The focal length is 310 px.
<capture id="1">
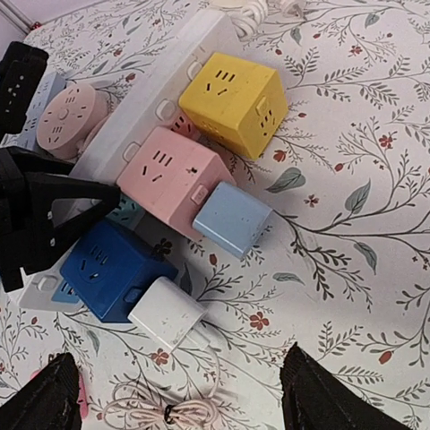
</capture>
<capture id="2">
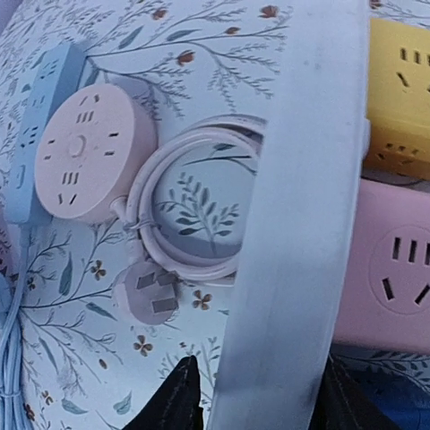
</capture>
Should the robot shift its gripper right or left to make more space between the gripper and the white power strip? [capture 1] right
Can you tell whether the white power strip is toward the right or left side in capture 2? right
